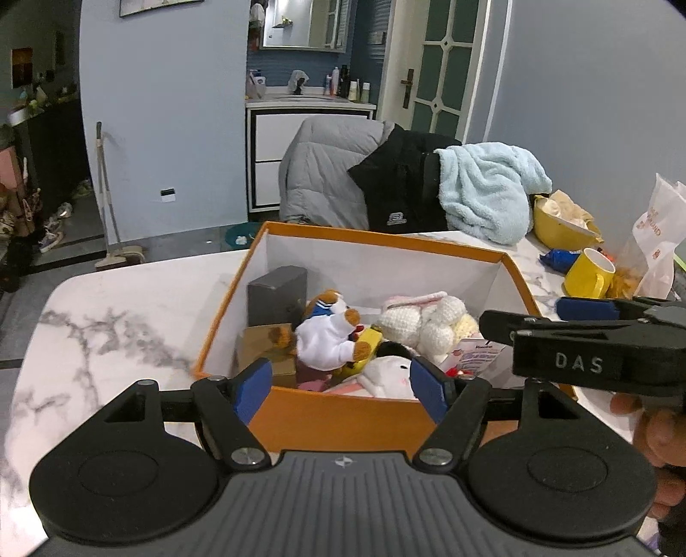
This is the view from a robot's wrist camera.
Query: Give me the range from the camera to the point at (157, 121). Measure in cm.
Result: 130.5 cm
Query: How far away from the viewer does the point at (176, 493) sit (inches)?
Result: 1.7 in
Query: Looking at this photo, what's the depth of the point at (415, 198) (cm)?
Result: 75.3 cm
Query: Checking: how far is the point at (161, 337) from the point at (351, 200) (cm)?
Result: 67.0 cm
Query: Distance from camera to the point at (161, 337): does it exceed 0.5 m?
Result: No
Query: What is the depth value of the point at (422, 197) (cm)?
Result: 68.4 cm
